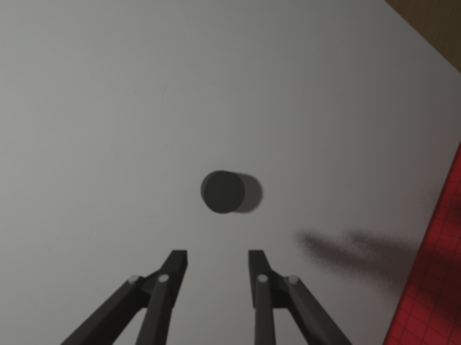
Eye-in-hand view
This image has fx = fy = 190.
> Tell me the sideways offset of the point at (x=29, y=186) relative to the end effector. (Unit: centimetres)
left: 19.8
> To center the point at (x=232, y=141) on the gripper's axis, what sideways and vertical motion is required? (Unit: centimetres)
right: 0.9, up: 6.5
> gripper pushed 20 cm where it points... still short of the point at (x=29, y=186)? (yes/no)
no
